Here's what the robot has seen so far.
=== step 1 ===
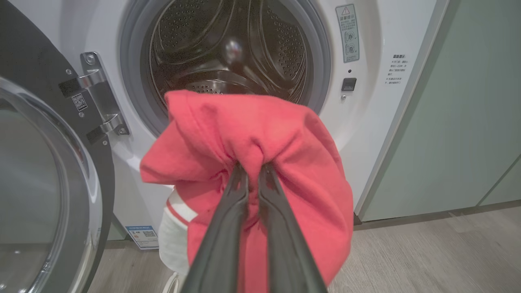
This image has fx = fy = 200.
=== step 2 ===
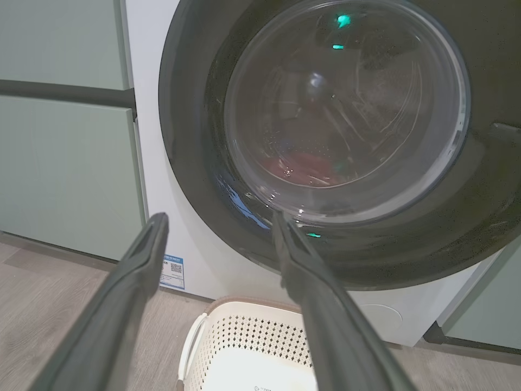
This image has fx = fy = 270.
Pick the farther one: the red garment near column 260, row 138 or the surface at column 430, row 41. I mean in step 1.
That would be the surface at column 430, row 41.
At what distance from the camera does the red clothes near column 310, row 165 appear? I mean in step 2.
That's 45.2 cm.
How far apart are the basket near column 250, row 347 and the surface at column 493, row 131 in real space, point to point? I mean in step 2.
Around 54.6 cm.
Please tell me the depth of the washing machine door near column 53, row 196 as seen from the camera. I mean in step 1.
Estimated at 23.6 cm.
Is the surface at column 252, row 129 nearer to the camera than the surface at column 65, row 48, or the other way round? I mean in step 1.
The surface at column 252, row 129 sits closer.
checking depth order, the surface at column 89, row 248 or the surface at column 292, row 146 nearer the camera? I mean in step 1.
That's the surface at column 292, row 146.
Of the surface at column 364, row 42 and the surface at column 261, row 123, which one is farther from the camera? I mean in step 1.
Looks like the surface at column 364, row 42.
